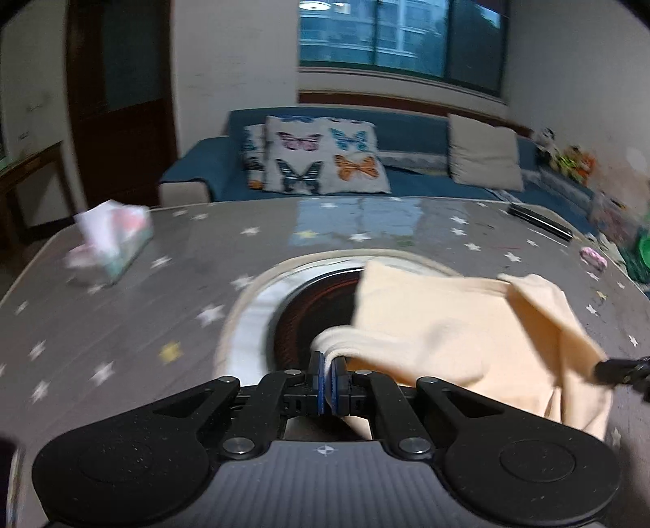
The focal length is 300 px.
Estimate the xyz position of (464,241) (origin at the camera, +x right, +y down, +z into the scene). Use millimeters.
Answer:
(219, -71, 446)

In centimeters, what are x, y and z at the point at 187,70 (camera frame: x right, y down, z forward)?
(-86.1, -133.1, 136.2)

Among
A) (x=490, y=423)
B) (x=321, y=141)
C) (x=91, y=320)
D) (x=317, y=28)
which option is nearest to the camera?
(x=490, y=423)

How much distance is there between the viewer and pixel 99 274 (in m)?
0.309

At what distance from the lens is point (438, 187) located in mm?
1621

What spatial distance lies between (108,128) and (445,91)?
9.002ft

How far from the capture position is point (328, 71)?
74.49 inches

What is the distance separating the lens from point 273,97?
160.5cm

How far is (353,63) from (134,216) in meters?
2.511

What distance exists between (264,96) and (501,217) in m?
1.657

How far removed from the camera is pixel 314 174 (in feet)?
4.495

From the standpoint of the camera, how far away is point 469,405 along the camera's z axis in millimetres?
79

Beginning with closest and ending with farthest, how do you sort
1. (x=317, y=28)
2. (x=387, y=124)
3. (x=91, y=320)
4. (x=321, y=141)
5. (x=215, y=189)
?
(x=91, y=320) < (x=215, y=189) < (x=321, y=141) < (x=387, y=124) < (x=317, y=28)

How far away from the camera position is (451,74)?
214.9 centimetres

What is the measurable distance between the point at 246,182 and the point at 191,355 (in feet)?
4.470

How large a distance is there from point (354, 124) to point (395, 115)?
1.064 ft

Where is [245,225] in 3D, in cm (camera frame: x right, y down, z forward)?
(-12.6, -9.3, 44.9)

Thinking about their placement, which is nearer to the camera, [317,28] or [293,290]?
[293,290]

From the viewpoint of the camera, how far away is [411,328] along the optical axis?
0.909ft

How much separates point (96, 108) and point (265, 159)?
1551 mm

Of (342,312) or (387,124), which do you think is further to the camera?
(387,124)

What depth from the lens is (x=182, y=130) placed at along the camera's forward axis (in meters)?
1.599

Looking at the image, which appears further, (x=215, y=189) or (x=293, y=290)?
(x=215, y=189)
